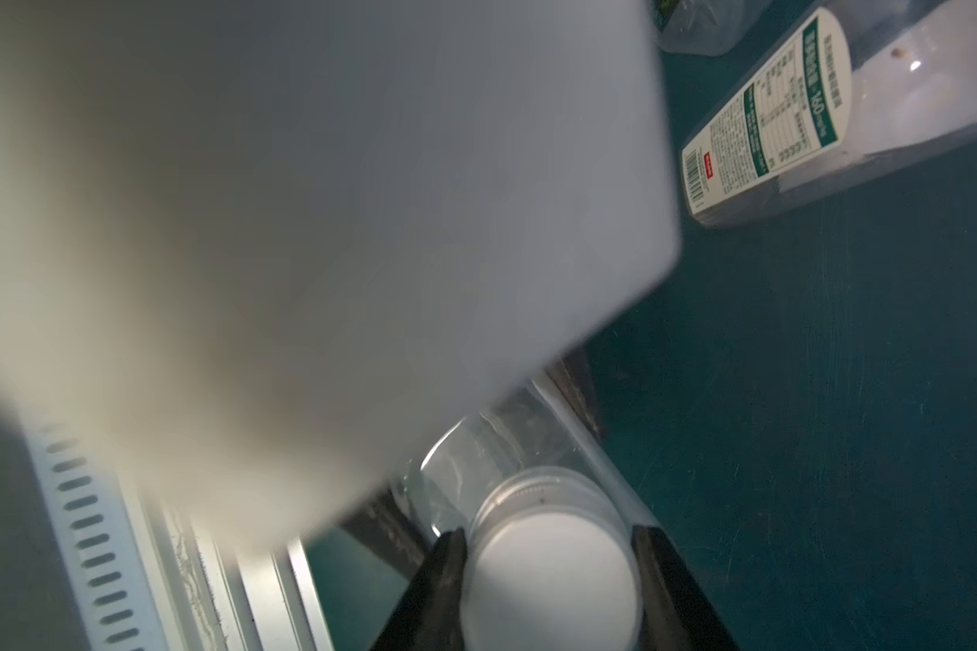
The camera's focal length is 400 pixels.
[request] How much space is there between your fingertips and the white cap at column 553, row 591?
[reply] Roughly 17mm.
